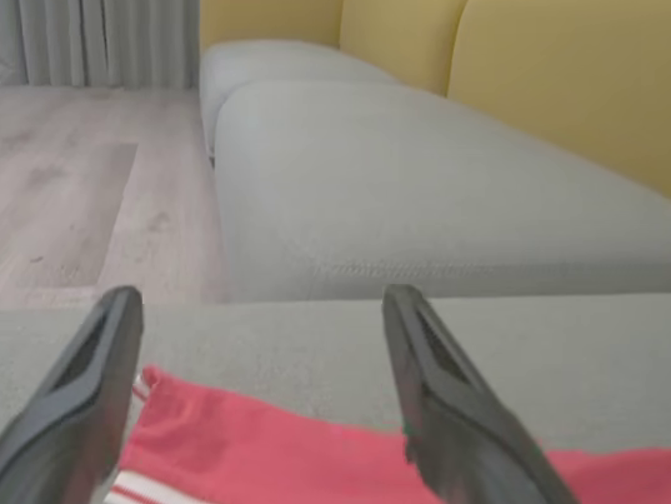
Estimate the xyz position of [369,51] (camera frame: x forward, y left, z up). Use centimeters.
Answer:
(230.3, -11.9, 74.4)

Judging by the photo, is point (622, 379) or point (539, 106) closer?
point (622, 379)

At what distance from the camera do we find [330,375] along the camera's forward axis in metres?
0.34

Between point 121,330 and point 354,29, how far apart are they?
2.57 m

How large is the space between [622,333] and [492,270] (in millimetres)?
210

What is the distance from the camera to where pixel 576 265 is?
649 mm

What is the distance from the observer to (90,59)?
337.1 centimetres

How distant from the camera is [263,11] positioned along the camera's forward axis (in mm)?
2689

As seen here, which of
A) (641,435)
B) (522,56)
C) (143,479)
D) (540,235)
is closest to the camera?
(143,479)

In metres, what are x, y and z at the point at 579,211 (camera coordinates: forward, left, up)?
(0.726, -0.273, 0.045)

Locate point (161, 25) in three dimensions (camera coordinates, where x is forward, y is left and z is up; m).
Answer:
(3.405, 0.995, 1.299)

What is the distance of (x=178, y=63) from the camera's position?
11.509 feet

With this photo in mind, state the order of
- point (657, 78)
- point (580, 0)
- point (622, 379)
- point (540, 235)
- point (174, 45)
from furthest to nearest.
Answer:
point (174, 45) → point (580, 0) → point (657, 78) → point (540, 235) → point (622, 379)

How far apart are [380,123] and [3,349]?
2.682ft

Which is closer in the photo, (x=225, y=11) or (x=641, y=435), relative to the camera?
(x=641, y=435)

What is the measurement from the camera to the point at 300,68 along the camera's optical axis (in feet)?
5.99

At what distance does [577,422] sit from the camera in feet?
1.04

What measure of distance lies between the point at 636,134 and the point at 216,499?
3.135ft

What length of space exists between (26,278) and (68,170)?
0.80 meters

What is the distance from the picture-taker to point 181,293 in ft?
3.98

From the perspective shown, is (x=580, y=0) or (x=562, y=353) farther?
(x=580, y=0)

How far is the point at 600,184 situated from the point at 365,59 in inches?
64.33

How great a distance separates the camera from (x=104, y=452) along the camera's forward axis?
0.08 meters
